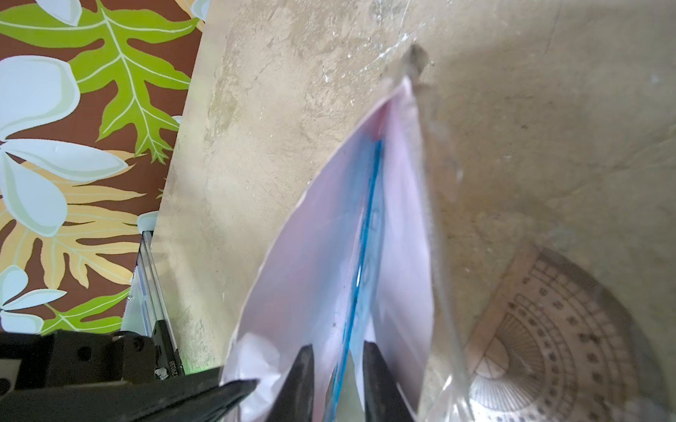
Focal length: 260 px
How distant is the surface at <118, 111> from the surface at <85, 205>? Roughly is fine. 17 centimeters
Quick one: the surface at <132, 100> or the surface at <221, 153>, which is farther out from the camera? the surface at <132, 100>
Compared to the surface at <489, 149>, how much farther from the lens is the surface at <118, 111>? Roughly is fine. 29 centimeters
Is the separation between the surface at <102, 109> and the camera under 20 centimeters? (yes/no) no
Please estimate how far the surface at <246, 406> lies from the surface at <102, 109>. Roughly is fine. 49 centimeters
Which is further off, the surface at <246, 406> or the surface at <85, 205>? the surface at <85, 205>
